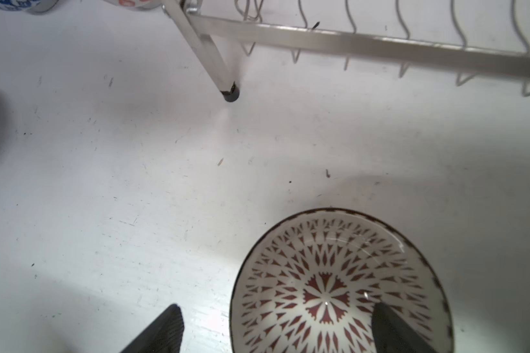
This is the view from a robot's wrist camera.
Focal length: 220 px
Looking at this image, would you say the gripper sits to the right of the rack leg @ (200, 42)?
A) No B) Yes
B)
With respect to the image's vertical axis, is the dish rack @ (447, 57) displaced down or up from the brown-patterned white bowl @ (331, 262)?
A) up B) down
A)
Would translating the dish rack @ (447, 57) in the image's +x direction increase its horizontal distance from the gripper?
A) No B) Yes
B)
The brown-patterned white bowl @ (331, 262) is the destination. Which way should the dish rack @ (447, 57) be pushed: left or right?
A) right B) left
B)
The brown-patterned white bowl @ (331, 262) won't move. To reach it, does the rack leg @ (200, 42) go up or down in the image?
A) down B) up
A)
